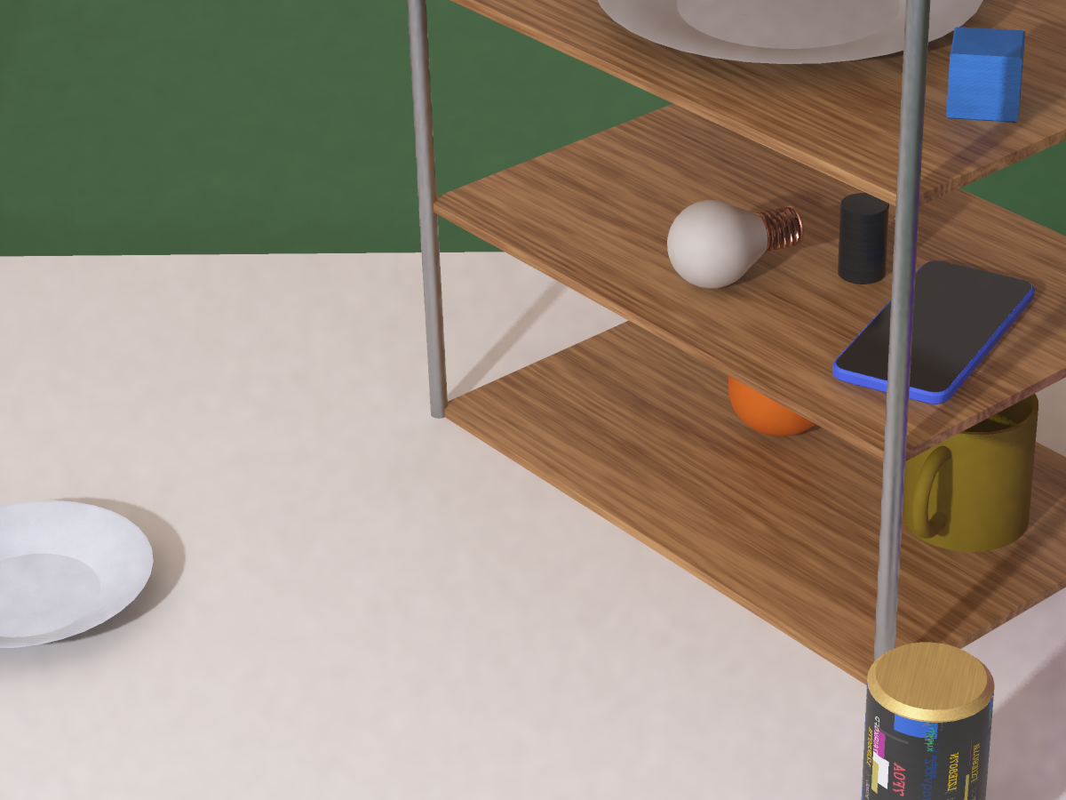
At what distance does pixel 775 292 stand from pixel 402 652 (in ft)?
1.052

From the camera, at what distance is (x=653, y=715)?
154.4 centimetres

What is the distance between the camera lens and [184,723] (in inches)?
61.02

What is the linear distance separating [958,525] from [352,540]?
391mm

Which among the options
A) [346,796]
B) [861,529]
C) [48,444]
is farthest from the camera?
[48,444]

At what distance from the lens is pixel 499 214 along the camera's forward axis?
1.729 meters

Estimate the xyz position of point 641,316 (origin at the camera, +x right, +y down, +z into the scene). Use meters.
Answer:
(0.067, -0.052, 1.609)

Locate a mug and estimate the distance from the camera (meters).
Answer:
[975,484], 1.637 meters

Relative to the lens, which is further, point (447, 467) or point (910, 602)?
point (447, 467)

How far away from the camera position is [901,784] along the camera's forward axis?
54.01 inches

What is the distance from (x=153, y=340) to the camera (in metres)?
1.938

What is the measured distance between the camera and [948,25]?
60.42 inches

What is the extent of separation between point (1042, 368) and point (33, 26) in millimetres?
3353

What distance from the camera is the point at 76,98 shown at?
4352mm

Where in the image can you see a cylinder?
(863, 238)

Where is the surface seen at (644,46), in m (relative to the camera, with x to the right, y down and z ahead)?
(0.066, -0.210, 1.560)

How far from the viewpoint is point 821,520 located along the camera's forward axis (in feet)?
5.575

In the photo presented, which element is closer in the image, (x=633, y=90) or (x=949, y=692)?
(x=949, y=692)

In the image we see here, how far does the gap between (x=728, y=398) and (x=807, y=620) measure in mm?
264
